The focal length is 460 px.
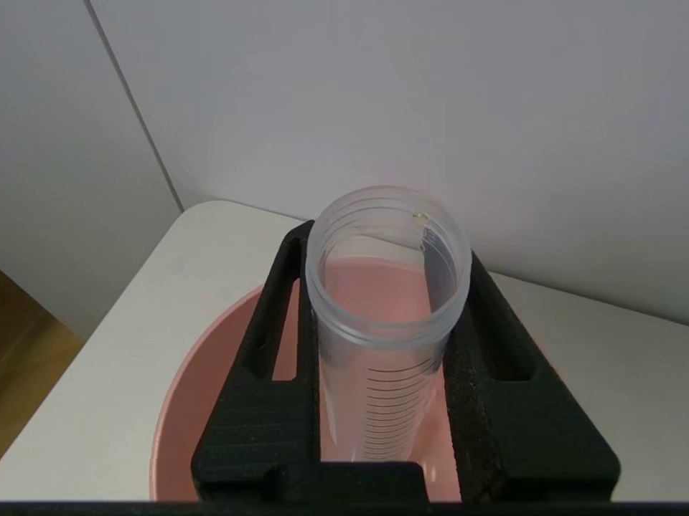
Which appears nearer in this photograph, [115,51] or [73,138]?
[115,51]

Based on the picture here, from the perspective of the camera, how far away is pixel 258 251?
308mm

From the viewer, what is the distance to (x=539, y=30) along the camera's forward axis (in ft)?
0.565

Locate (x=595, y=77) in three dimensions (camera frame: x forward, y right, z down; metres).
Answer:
(0.179, 0.097, -0.070)

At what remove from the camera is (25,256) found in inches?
23.72

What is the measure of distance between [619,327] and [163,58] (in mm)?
294

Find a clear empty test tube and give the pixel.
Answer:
(385, 314)

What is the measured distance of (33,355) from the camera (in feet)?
3.652

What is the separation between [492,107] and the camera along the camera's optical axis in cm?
20.4

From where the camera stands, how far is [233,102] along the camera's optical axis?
0.252 metres

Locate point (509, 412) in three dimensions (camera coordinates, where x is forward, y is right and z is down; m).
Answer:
(0.072, 0.025, 0.024)

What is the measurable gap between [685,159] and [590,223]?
0.053m

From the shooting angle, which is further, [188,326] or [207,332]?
[188,326]

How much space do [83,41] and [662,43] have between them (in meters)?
0.273

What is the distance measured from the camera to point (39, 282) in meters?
0.682

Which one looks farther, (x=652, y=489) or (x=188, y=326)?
(x=188, y=326)

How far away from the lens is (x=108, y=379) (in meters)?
0.261

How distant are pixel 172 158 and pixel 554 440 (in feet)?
0.989
